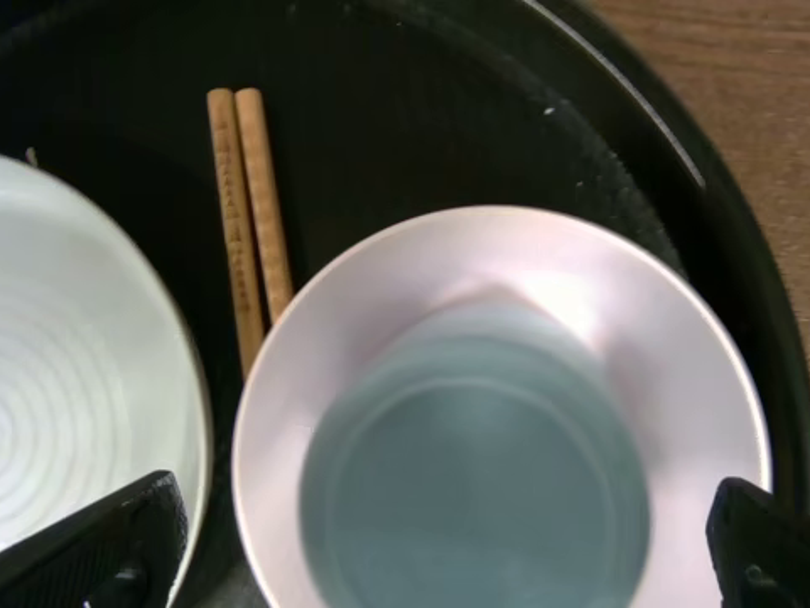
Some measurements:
the white bowl @ 56,404 along-axis offset from the gripper tips (mm): 83
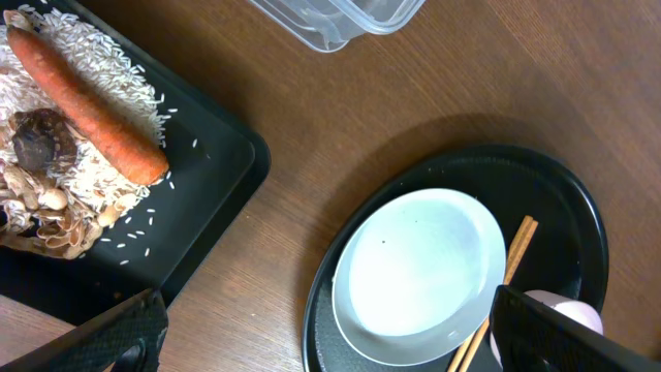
the carrot along-axis offset from the gripper tips (mm): 142
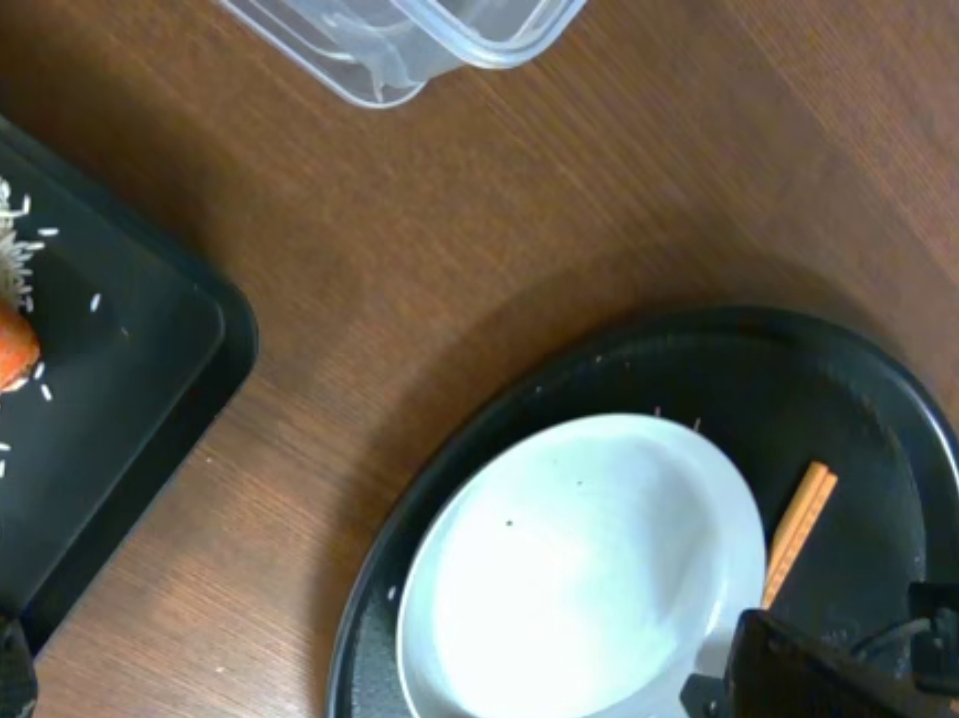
the white bowl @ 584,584 along-axis offset from the gripper tips (mm): 201
